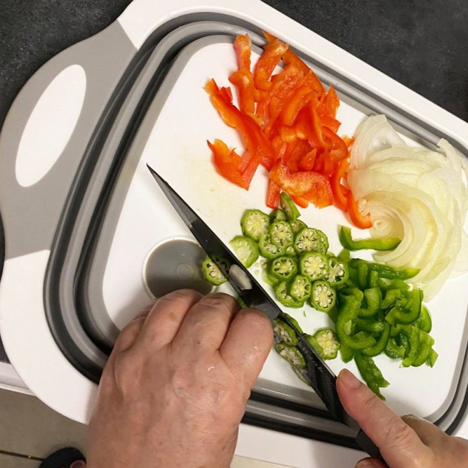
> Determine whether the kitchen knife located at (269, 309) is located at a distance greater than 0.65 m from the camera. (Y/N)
N
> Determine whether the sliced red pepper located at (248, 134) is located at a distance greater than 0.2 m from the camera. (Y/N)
Y
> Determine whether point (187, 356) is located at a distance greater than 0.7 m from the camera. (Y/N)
N
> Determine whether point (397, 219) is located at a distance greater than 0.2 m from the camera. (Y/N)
Y
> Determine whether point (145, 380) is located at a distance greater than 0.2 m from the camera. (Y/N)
Y
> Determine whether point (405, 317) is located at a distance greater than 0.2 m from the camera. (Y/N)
Y
